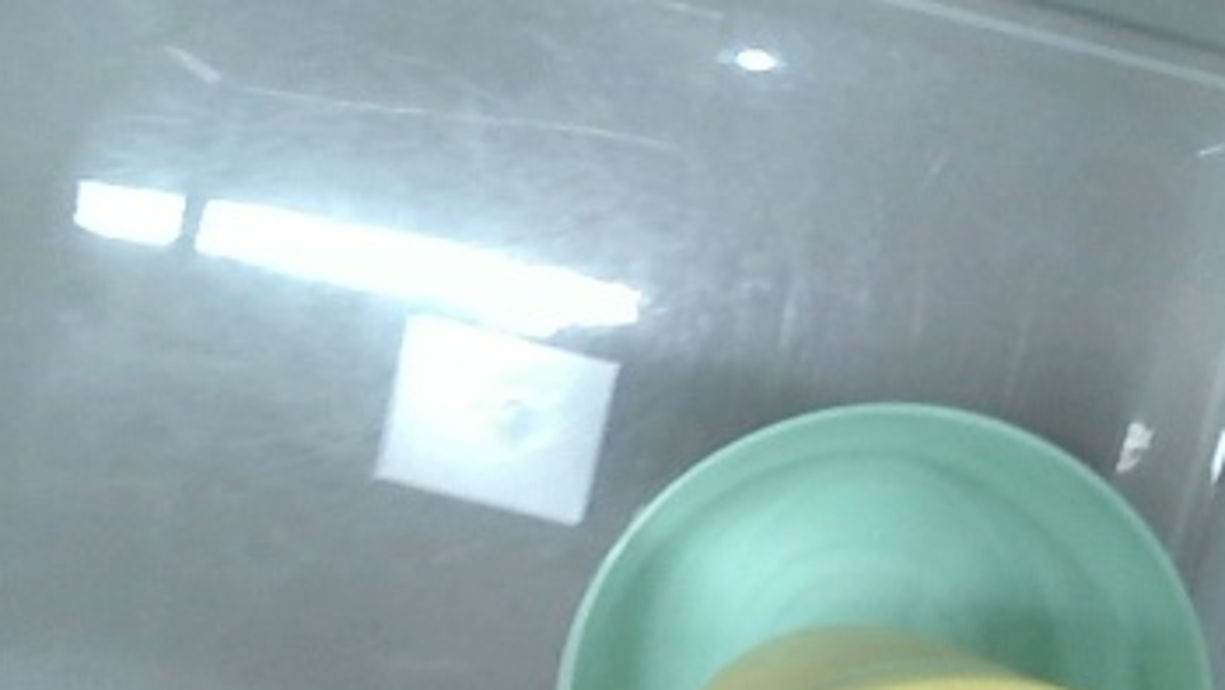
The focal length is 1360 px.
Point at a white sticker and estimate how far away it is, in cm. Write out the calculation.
Position in the image: (495, 411)
Endpoints: (394, 395), (600, 448)
Size in the image = √((600 − 394)² + (448 − 395)²) = 213 px
Real size ≈ 4.6 cm
Distance = focal length × real size / size in the image = 1360 × 4.6 / 213 = 29.4 cm
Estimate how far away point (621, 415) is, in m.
0.29
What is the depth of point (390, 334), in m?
0.29
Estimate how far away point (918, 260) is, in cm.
28.7
